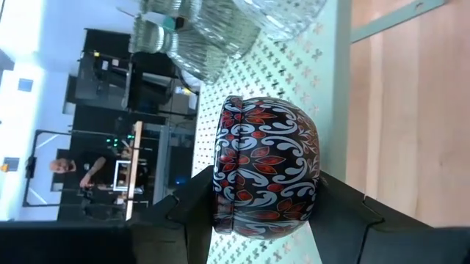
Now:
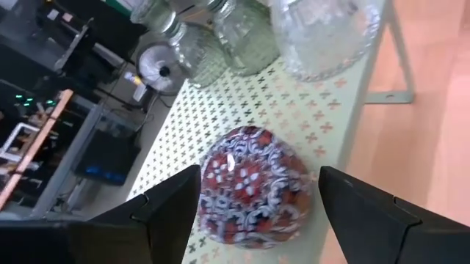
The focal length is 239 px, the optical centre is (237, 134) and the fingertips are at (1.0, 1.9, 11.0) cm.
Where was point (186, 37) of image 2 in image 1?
[181, 45]
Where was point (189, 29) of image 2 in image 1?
[181, 37]
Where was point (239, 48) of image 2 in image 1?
[227, 34]
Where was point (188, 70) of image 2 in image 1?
[199, 74]
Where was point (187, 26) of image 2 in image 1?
[178, 34]
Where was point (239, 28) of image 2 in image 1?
[215, 17]
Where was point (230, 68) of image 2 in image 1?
[229, 55]
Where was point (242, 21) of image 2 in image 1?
[216, 10]
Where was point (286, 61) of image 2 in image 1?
[265, 29]
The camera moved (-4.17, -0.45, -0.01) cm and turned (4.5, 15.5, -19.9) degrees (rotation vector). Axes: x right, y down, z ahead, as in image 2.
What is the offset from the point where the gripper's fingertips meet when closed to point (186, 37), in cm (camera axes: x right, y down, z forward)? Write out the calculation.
Same point in image 1: (181, 45)
Lens distortion: small
Without the rotation = (181, 45) rotated by (-4.5, -15.5, 19.9) degrees = (145, 33)
Parallax in x = 145 - 186 = -41 px
Pixels from centre = 145 - 237 = -92 px
Depth = (focal length * move right - pixels from centre * move ahead) / parallax = (239 * (-4.17) - (-92) * (-0.01)) / (-41) = (-996.63 - 0.92) / (-41) = -997.55 / (-41) = 24.3 cm
Right of the camera = (x - centre x) * depth / focal length = (186 - 237) * 24.3 / 239 = -5.2 cm
Down from the camera = (y - centre y) * depth / focal length = (37 - 134) * 24.3 / 239 = -9.9 cm
Offset = (right, down, depth) - fingertips = (-5.2, -9.9, 24.3) - (1.0, 1.9, 11.0) = (-6.2, -11.8, 13.3) cm
If I closed now, would that point be between the fingertips? no
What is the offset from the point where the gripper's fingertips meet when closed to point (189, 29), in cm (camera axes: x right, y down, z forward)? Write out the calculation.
Same point in image 1: (181, 37)
Lens distortion: small
Without the rotation = (181, 37) rotated by (-4.5, -15.5, 19.9) degrees = (148, 26)
Parallax in x = 148 - 189 = -41 px
Pixels from centre = 148 - 237 = -89 px
Depth = (focal length * move right - pixels from centre * move ahead) / parallax = (239 * (-4.17) - (-89) * (-0.01)) / (-41) = (-996.63 - 0.89) / (-41) = -997.52 / (-41) = 24.3 cm
Right of the camera = (x - centre x) * depth / focal length = (189 - 237) * 24.3 / 239 = -4.9 cm
Down from the camera = (y - centre y) * depth / focal length = (29 - 134) * 24.3 / 239 = -10.7 cm
Offset = (right, down, depth) - fingertips = (-4.9, -10.7, 24.3) - (1.0, 1.9, 11.0) = (-5.9, -12.6, 13.3) cm
If I closed now, would that point be between the fingertips? no
